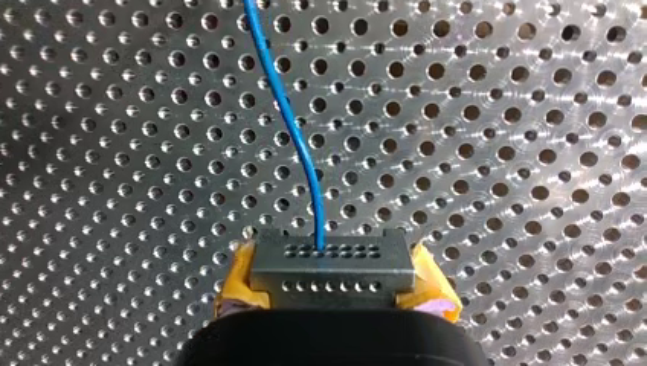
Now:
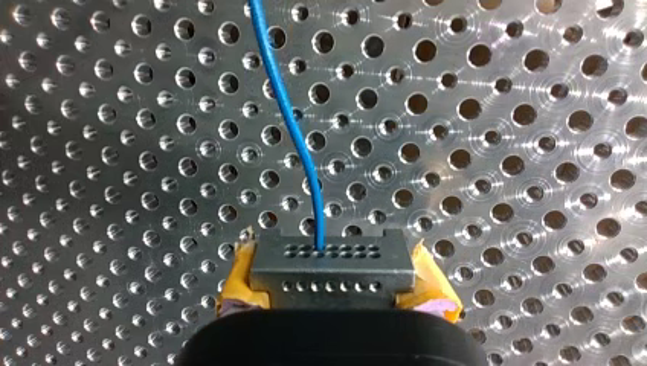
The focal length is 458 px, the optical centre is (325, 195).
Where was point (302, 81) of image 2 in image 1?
[305, 96]
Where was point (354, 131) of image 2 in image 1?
[347, 133]
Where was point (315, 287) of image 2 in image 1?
moved
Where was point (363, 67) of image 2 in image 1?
[351, 84]
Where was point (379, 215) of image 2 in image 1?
[369, 196]
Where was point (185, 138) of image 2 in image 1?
[213, 144]
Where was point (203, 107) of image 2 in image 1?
[227, 120]
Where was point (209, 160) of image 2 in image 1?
[234, 161]
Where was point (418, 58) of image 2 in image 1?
[392, 75]
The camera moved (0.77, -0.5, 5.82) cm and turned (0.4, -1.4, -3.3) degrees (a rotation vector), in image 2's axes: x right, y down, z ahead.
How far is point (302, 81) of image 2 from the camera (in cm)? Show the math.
Match in image 1: (305, 96)
Lens distortion: small
Without the rotation = (305, 96) rotated by (-0.4, 1.4, 3.3) degrees = (322, 99)
Shift in x = 322 - 302 = 20 px
Pixels from centre = 322 - 325 = -3 px
Depth = (focal length · move right - pixels from centre · move ahead) / shift = (458 · 0.77 - (-3) · 5.82) / 20 = (352.66 - (-17.46)) / 20 = 370.12 / 20 = 18.5 cm
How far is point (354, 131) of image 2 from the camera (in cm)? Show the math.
Match in image 1: (347, 133)
Lens distortion: small
Without the rotation = (347, 133) rotated by (-0.4, 1.4, 3.3) degrees = (362, 138)
Shift in x = 362 - 354 = 8 px, too small to triangulate
Depth ≈ 19.3 cm
